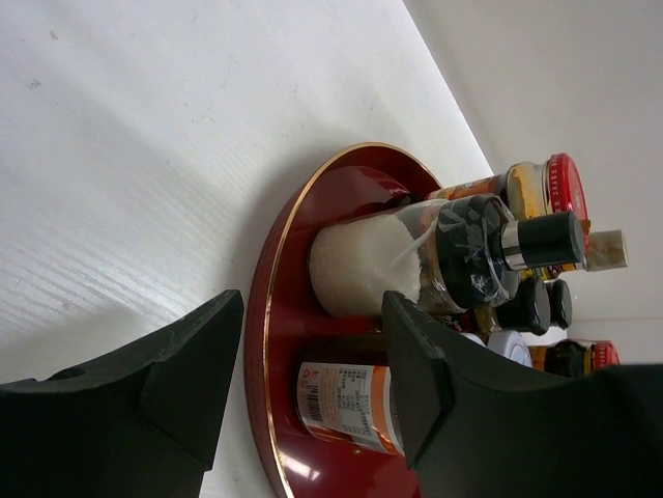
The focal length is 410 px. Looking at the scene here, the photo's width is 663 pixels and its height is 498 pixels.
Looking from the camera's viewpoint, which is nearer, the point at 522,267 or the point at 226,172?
the point at 522,267

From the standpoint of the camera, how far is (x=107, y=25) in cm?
18.0

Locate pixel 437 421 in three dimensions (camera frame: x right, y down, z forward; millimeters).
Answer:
(21, 31, 76)

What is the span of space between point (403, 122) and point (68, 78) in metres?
0.294

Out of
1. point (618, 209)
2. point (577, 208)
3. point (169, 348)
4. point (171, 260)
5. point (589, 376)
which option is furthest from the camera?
point (618, 209)

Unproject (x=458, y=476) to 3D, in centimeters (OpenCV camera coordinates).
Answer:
(2.3, 3.8, 6.9)

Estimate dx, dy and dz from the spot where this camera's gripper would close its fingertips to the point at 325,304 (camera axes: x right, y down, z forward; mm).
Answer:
(6, 14, 101)

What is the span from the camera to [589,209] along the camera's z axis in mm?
619

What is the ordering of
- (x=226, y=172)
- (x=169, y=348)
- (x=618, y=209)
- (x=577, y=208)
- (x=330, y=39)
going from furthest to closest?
(x=618, y=209) > (x=330, y=39) > (x=577, y=208) > (x=226, y=172) > (x=169, y=348)

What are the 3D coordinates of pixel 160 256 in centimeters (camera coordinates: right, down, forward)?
(-7.5, 0.1, 18.5)

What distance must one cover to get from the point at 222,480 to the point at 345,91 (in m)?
0.277

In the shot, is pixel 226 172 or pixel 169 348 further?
pixel 226 172

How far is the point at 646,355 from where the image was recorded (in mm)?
775

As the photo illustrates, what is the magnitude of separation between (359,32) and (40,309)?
32.4 cm

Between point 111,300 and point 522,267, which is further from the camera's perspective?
point 522,267

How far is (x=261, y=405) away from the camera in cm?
19.3

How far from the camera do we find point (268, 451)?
0.193 m

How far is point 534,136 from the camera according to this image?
1.803 ft

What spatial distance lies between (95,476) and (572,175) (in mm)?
278

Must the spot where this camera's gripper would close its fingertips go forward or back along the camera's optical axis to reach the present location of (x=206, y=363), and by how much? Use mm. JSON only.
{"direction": "back", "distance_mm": 41}

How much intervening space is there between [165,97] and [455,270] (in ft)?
0.540

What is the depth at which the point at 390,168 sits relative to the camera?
333mm

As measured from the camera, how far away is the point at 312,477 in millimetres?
232

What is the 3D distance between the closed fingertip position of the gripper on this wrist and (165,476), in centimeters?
7.8

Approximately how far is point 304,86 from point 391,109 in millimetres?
123

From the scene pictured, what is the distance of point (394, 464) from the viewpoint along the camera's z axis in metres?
0.297

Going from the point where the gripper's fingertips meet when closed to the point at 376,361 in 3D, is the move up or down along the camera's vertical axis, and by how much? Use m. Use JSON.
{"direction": "down", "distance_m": 0.036}
